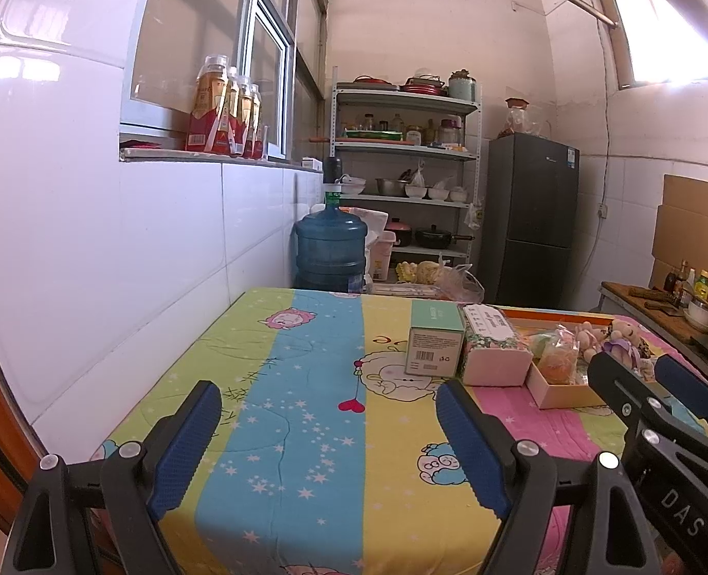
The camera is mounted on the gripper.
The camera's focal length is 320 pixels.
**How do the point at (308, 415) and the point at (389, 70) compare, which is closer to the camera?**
The point at (308, 415)

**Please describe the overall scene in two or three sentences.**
A table with a brightly striped, cartoon-patterned cover stands in a room with white tiled walls, and several boxes and a tray of assorted items rest on it. Behind it are a large blue water bottle, a metal shelving unit holding cookware and bowls, and a dark refrigerator. Bottles with red labels stand on a window ledge to the left, and black gripper parts with blue pads are visible in the foreground.

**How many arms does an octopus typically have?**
An octopus typically has eight arms.

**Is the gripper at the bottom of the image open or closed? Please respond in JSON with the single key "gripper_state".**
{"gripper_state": "open"}

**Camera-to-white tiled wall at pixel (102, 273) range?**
0.23 m

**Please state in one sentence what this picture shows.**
The picture shows a robotic gripper in front of a table covered with a colourful striped cartoon cloth, in a room with shelves and a dark refrigerator.

